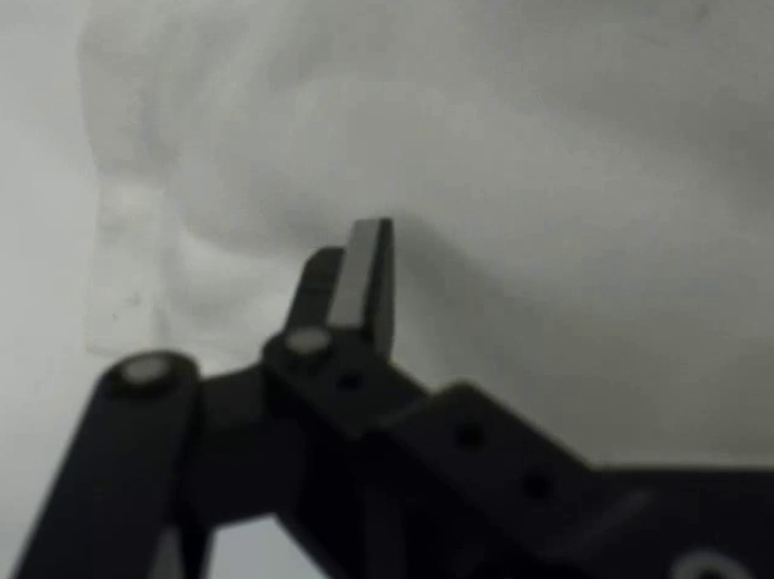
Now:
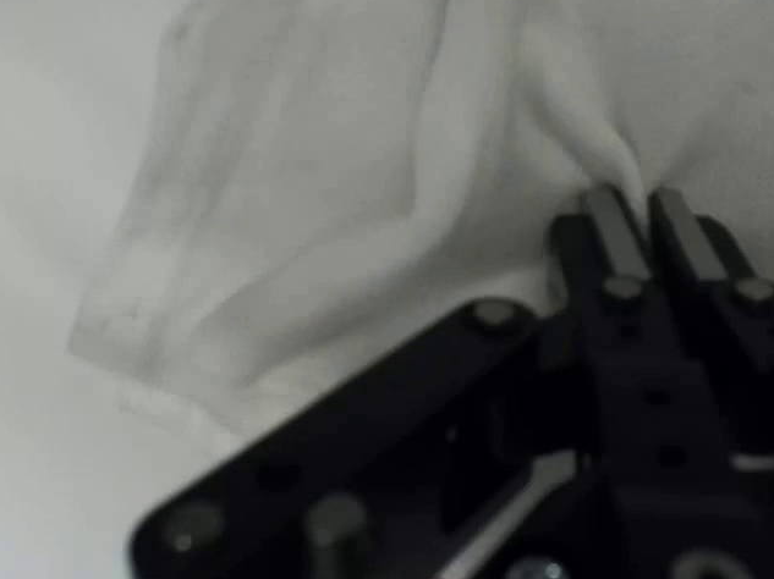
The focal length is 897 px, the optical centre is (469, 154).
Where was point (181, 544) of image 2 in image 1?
on the gripper
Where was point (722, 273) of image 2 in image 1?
on the gripper
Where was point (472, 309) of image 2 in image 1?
on the gripper
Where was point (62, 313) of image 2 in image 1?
out of view
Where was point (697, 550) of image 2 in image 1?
on the gripper
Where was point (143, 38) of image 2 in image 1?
out of view
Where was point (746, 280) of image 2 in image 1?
on the gripper
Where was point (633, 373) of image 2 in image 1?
on the gripper
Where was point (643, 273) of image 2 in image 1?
on the gripper
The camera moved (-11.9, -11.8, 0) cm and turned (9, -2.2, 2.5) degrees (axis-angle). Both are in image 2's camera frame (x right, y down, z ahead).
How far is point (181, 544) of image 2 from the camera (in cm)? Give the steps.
Same point in image 1: it moves with the camera, so can't triangulate
Depth by eye ~ 8.2 cm
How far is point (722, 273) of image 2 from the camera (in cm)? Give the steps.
Same point in image 1: it moves with the camera, so can't triangulate
Depth by eye ~ 13.9 cm
